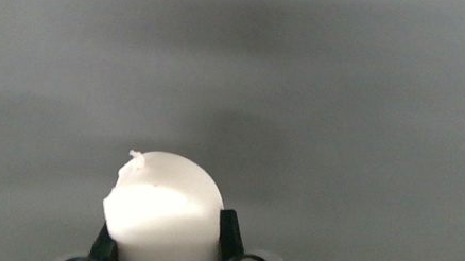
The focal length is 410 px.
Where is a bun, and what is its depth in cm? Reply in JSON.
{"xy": [162, 245], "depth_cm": 13.0}
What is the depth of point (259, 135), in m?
0.261
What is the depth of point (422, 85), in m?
0.251
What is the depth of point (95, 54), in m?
0.236
